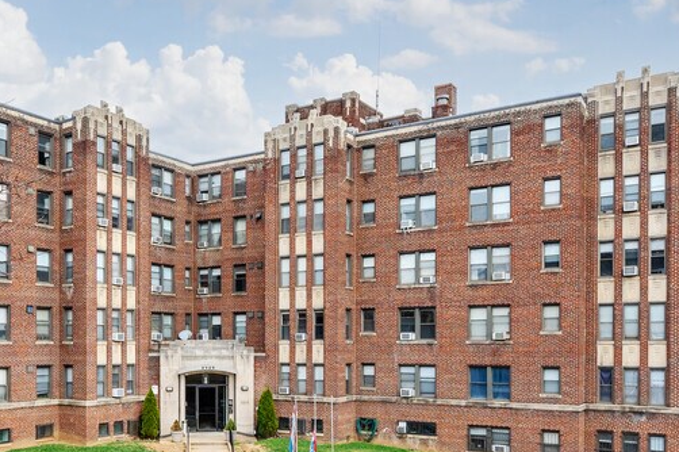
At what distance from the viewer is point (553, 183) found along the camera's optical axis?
3454 cm

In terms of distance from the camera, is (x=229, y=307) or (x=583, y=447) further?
(x=229, y=307)

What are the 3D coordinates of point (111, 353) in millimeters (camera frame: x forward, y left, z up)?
(33914, 11508, -6413)

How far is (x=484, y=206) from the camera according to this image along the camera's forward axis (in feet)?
117

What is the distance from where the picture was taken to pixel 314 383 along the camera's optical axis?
1423 inches

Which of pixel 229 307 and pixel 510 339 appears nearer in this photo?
pixel 510 339

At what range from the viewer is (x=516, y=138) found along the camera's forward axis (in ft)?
116

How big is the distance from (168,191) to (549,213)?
20.6m

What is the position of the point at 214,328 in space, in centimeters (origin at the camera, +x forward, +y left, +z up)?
(4160, 758, -616)

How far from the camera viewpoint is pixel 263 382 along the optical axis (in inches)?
1459

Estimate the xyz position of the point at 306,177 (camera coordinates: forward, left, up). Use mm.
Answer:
(37773, 1877, 2426)

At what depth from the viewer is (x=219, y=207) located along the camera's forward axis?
138 feet

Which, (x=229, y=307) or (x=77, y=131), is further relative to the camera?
(x=229, y=307)

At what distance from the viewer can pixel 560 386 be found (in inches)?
1295

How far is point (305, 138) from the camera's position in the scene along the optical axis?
3803 centimetres

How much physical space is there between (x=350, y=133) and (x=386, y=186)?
344 centimetres

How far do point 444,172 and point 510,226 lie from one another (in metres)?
4.24

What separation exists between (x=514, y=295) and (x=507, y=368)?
134 inches

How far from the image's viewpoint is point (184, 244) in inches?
1638

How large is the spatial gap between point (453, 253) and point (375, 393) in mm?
7995

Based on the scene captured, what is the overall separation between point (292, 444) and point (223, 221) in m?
15.8
